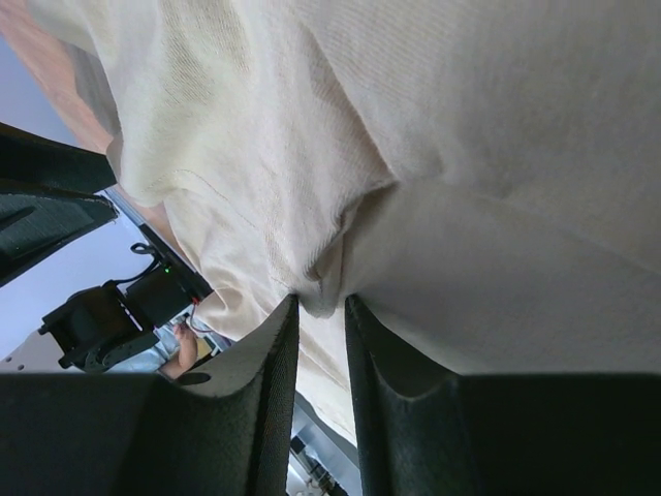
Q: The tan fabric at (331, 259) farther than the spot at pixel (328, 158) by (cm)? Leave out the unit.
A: 4.0
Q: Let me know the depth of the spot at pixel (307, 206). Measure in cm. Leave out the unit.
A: 10.6
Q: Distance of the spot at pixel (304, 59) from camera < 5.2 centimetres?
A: No
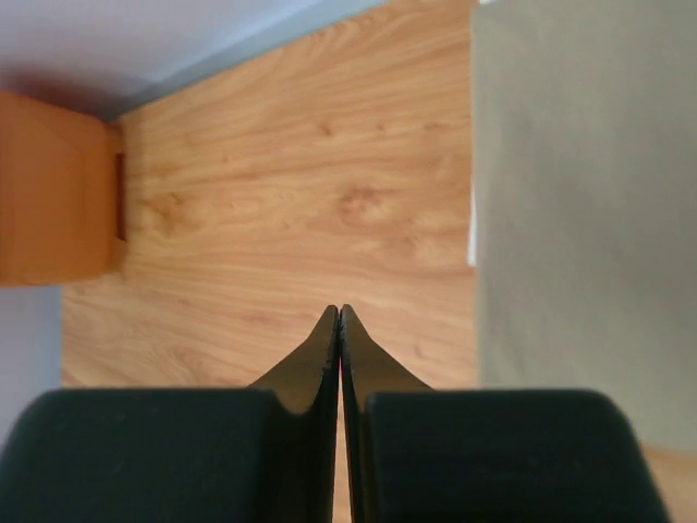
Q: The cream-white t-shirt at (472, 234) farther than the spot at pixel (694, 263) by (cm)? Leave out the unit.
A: 7.8
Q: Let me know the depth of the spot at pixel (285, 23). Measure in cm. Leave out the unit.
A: 39.8
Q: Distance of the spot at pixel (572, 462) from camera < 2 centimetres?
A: No
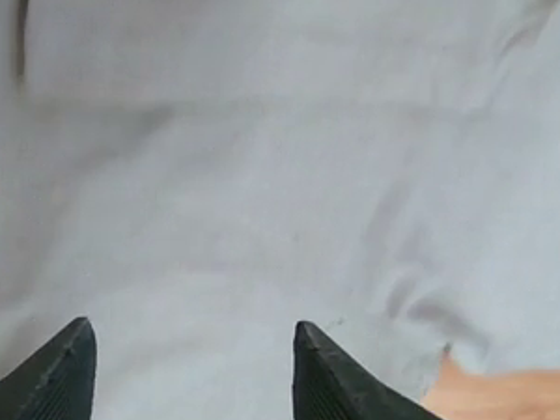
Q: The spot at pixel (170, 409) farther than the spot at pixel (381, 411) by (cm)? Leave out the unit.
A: 17.4
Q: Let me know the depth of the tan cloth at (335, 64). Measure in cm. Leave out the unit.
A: 23.9
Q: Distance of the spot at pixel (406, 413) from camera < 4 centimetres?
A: No
